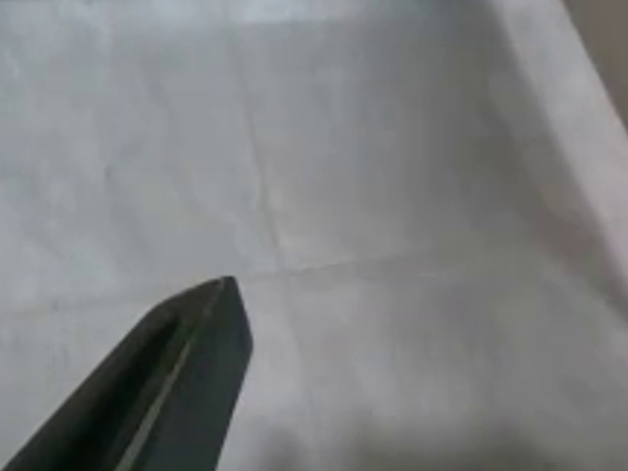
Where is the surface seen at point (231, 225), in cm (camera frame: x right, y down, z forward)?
(-6.3, -0.8, 82.1)

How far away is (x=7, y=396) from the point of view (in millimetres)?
760

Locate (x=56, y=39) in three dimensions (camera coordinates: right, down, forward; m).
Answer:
(-0.196, -0.154, 0.842)

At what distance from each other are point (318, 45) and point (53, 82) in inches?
8.56

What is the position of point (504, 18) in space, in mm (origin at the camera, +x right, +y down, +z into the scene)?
(184, -208, 917)

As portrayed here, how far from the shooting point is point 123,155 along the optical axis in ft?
2.702

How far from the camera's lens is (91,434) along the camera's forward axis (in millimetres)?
140

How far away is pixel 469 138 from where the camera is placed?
2.884 ft

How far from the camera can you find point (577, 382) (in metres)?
0.831

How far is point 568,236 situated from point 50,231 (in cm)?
43.7

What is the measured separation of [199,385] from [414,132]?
72.3 cm

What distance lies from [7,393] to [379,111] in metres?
0.381

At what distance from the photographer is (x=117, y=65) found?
0.845 metres

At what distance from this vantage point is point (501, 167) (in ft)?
2.872

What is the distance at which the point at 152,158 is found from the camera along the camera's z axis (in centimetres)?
82.7

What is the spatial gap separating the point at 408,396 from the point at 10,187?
1.144 feet

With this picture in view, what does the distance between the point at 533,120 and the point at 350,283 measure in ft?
0.794

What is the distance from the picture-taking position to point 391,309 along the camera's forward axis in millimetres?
822
